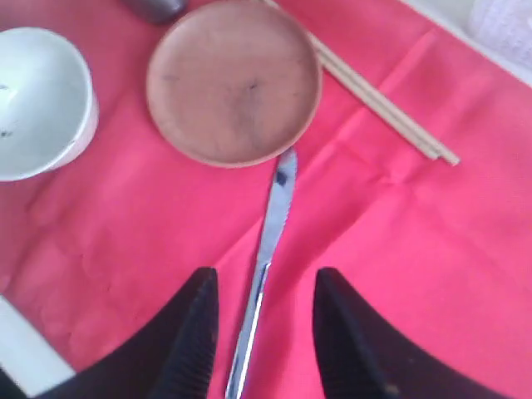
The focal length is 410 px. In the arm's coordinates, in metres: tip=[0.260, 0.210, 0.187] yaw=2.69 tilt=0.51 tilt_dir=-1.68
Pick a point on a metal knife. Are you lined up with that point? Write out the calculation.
Metal knife: pixel (281, 193)
Where the gripper would land: (309, 259)
Gap right in the image ≈ -0.024 m
Gap up in the image ≈ 0.051 m
Image right, in the arm's axes = (cos(yaw), sin(yaw)) = (cos(2.69), sin(2.69)) = (-0.900, 0.436)
Image up, in the arm's axes = (-sin(yaw), cos(yaw)) = (-0.436, -0.900)
Move = gap right × image right + gap up × image up = -0.024 × (-0.900, 0.436) + 0.051 × (-0.436, -0.900) = (-0.001, -0.056) m
Target = tip + move = (0.260, 0.210) + (-0.001, -0.056) = (0.259, 0.154) m
Distance to move = √((-0.001)² + (-0.056)²) = 0.056 m
Lined up (within 0.02 m)? 0.056 ≥ 0.02, so no
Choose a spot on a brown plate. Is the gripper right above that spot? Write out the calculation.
Brown plate: pixel (235, 71)
Where the gripper would land: (309, 259)
Gap right in the image ≈ -0.065 m
Gap up in the image ≈ 0.156 m
Image right, in the arm's axes = (cos(yaw), sin(yaw)) = (cos(2.69), sin(2.69)) = (-0.900, 0.436)
Image up, in the arm's axes = (-sin(yaw), cos(yaw)) = (-0.436, -0.900)
Move = gap right × image right + gap up × image up = -0.065 × (-0.900, 0.436) + 0.156 × (-0.436, -0.900) = (-0.010, -0.169) m
Target = tip + move = (0.260, 0.210) + (-0.010, -0.169) = (0.250, 0.041) m
Distance to move = √((-0.010)² + (-0.169)²) = 0.169 m
Lined up (within 0.02 m)? 0.169 ≥ 0.02, so no
